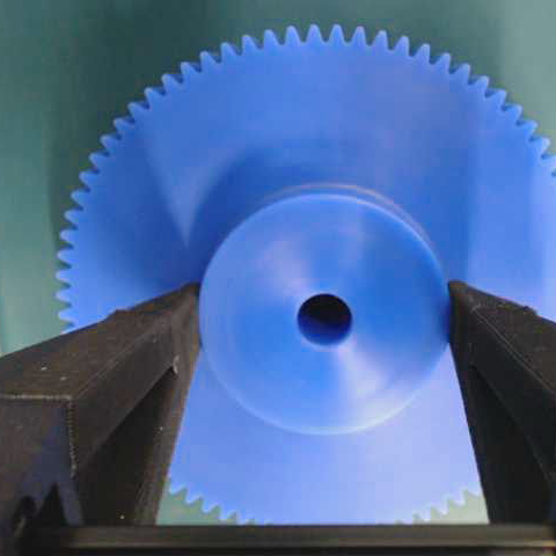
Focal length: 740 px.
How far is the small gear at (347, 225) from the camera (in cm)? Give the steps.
Actual size ≈ 12.1 cm
Edges: (178, 491), (450, 65)
Apparent size = sqrt((450 - 178)^2 + (491 - 65)^2) = 505 px
Distance = focal length * actual size / apparent size = 740 * 12.1 / 505 = 17.7 cm
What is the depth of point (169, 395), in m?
0.147
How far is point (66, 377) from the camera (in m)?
0.102
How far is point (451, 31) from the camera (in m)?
0.169
